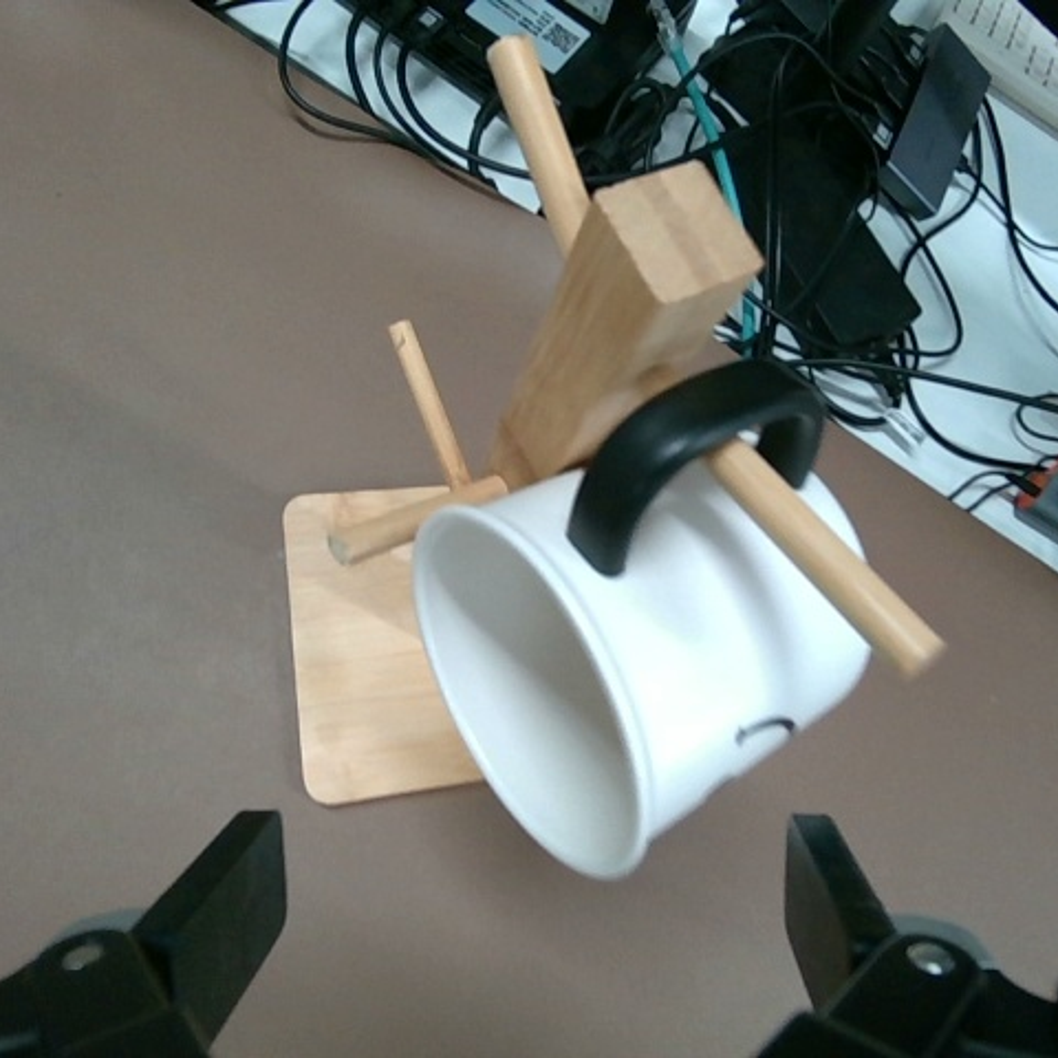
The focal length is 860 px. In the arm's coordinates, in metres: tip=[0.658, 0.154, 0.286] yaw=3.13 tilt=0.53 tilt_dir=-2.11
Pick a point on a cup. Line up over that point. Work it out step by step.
Cup: pixel (629, 644)
Going straight down, the gripper lands at: (410, 865)
Error right in the picture ≈ 0.018 m
Error up in the picture ≈ 0.041 m
Picture right, in the arm's axes = (cos(yaw), sin(yaw)) = (cos(3.13), sin(3.13)) = (-1.000, 0.012)
Picture up, in the arm's axes = (-sin(yaw), cos(yaw)) = (-0.012, -1.000)
Move = error right × picture right + error up × picture up = 0.018 × (-1.000, 0.012) + 0.041 × (-0.012, -1.000) = (-0.018, -0.041) m
Goal = tip + move = (0.658, 0.154) + (-0.018, -0.041) = (0.640, 0.113) m
Length of the move = √((-0.018)² + (-0.041)²) = 0.045 m
Lined up already (within 0.02 m)? 0.045 ≥ 0.02, so no
